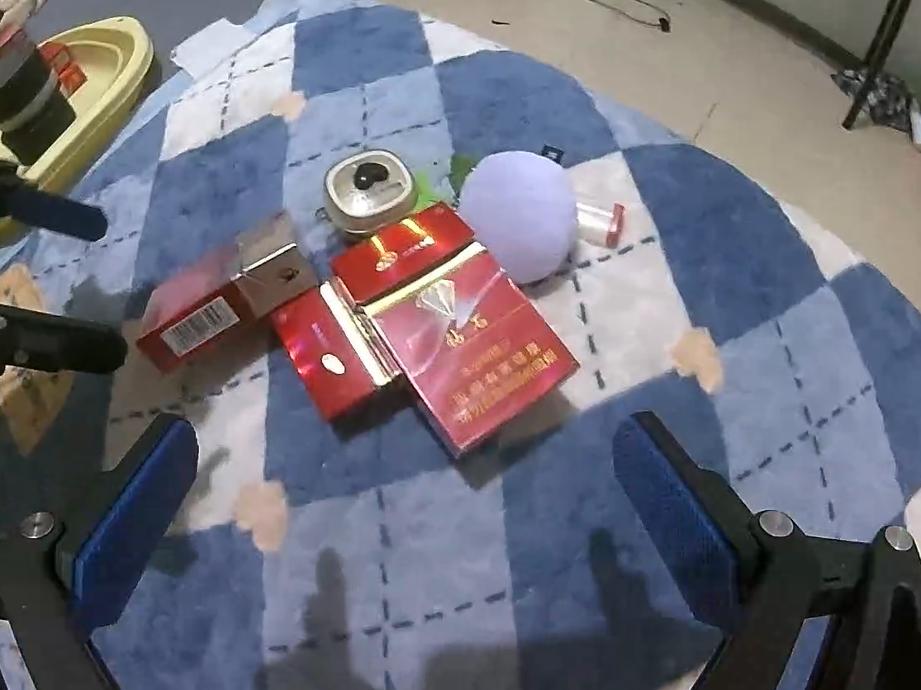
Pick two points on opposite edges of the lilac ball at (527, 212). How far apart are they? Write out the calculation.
Real size ≈ 6.2 cm
Endpoints: (483, 160), (566, 258)
Size in pixels = √((566 − 483)² + (258 − 160)²) = 128 px
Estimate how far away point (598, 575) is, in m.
0.170
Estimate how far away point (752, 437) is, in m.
0.184
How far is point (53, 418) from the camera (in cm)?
25.2
